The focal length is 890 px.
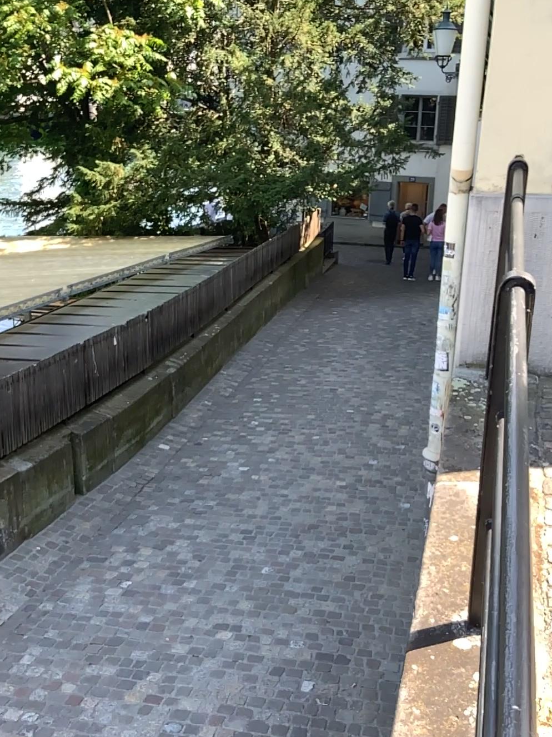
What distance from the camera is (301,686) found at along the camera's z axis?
15.8 feet

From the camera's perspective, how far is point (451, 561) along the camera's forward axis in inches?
95.7

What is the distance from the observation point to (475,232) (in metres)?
4.00

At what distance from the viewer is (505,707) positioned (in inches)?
32.3

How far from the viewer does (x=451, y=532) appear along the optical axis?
2503 mm

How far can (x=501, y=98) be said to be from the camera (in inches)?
146

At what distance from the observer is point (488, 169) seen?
3.82m
